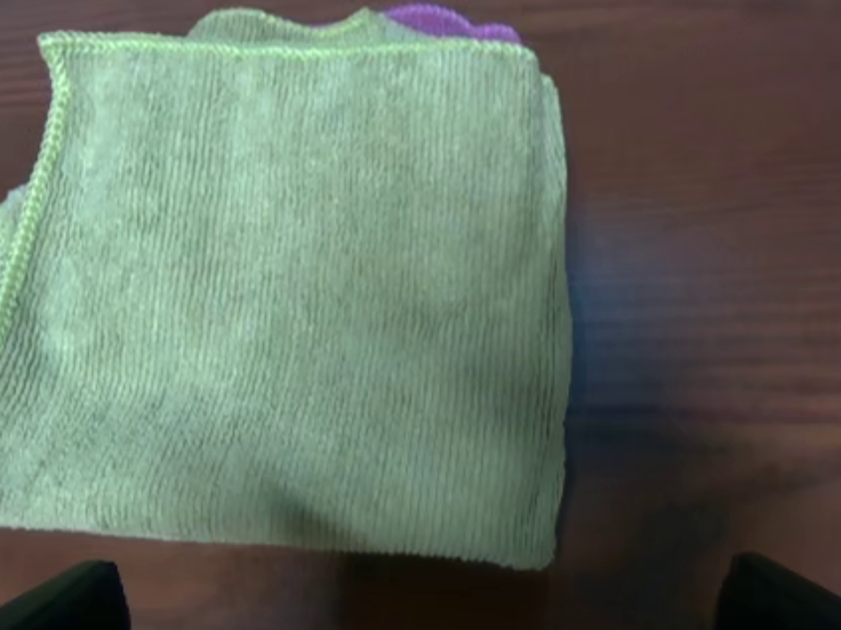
Lateral offset, tool tip to the green cloth near (273, 358)?
Answer: 32 mm left
Tell me whether the jaws would still fall short of the green cloth near (273, 358) once pushed 200 mm along their axis. Return a boolean.
Answer: False
To aim straight at the green cloth near (273, 358), how far up or down in the tool frame should the gripper travel?
Answer: 3 mm up
